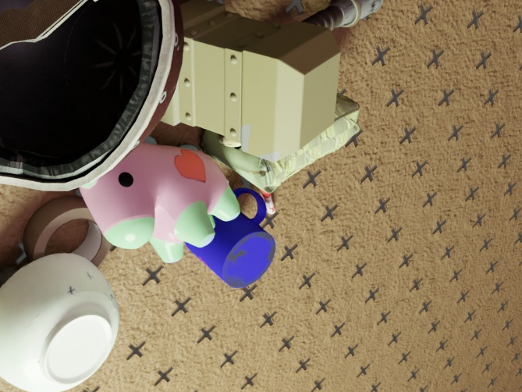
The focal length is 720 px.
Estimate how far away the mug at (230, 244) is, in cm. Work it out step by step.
Edges: (262, 197), (204, 264)
Actual span ≈ 10.9 cm
Span in pixels = √((262 − 204)² + (264 − 197)²) = 89 px
Distance from the camera = focal length × actual span / span in pixels = 720 × 10.9 / 89 = 88.2 cm
